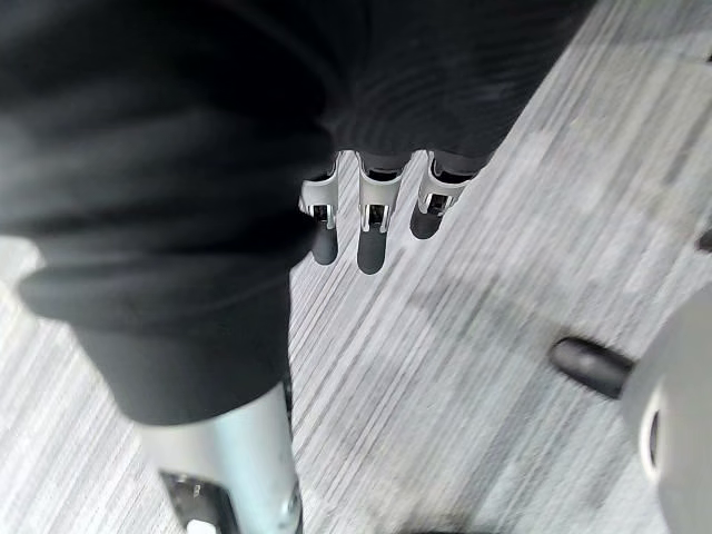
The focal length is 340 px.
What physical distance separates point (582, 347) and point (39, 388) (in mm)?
1223

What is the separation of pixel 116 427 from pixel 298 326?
491 mm

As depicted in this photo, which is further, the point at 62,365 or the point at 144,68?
the point at 62,365

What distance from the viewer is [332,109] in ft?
0.20

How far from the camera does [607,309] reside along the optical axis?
0.48 m

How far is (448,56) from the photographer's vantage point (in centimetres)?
6.2

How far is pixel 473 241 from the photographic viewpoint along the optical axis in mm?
540

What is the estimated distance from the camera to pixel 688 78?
48.3 cm

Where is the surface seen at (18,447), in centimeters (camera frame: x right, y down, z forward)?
(-87.1, 44.4, 87.1)

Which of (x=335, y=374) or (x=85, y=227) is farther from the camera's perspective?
(x=335, y=374)

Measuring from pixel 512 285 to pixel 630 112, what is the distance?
12.39 inches

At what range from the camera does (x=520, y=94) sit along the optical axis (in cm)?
7.9

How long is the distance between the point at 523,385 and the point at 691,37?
58.9cm

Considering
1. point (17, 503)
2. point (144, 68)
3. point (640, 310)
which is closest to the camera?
point (144, 68)

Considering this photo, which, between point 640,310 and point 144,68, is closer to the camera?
point 144,68

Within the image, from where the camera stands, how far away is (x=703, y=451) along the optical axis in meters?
0.07

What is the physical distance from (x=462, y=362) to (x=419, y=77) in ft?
1.67

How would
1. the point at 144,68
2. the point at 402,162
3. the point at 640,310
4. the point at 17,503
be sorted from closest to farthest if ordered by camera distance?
1. the point at 144,68
2. the point at 402,162
3. the point at 640,310
4. the point at 17,503

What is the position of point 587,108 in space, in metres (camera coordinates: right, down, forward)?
(0.373, -0.266, 0.517)

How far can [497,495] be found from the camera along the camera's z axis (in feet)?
1.60

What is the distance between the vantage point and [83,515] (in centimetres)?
72.7

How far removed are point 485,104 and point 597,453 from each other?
1.863 feet

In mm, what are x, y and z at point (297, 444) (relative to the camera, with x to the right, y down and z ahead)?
(-86, 285, 584)
